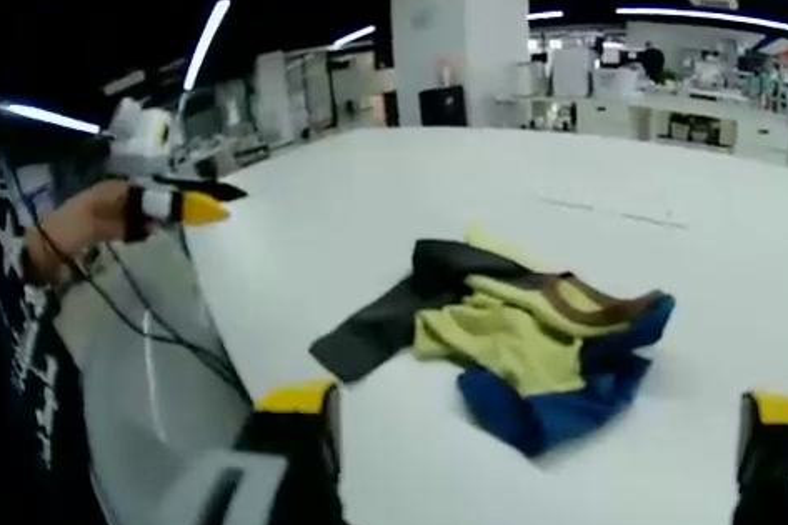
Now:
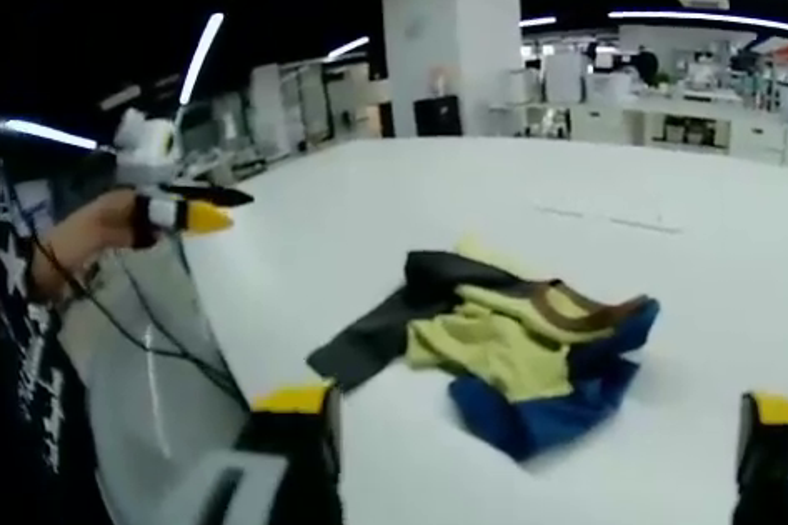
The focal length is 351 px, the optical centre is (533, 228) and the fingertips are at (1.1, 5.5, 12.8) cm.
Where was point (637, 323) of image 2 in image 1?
[652, 318]
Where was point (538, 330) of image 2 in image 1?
[551, 323]
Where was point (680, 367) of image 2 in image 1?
[689, 363]
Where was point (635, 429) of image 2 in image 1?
[648, 425]
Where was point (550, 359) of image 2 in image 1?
[563, 353]
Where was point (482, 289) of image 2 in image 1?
[492, 279]
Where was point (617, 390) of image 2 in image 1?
[630, 386]
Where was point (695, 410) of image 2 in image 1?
[703, 408]
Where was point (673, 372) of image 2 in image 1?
[683, 369]
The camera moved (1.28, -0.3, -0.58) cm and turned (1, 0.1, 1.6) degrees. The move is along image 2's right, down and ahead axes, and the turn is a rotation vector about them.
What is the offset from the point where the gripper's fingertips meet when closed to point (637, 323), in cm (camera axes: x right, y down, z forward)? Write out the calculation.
Same point in image 1: (652, 318)
Lens distortion: too large to triangulate
Estimated depth ≈ 28.2 cm
Right of the camera ≈ 8.9 cm
Down from the camera ≈ 8.0 cm
From the fingertips = (right, down, depth) - fingertips = (8.9, 8.0, 28.2) - (1.1, 5.5, 12.8) = (7.8, 2.5, 15.4) cm
Between the fingers? no
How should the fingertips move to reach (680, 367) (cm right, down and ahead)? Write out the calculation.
Same point in image 1: (689, 363)
Lens distortion: too large to triangulate
Estimated depth ≈ 29.1 cm
Right of the camera ≈ 13.8 cm
Down from the camera ≈ 13.1 cm
From the fingertips = (right, down, depth) - fingertips = (13.8, 13.1, 29.1) - (1.1, 5.5, 12.8) = (12.7, 7.6, 16.3) cm
Between the fingers? no
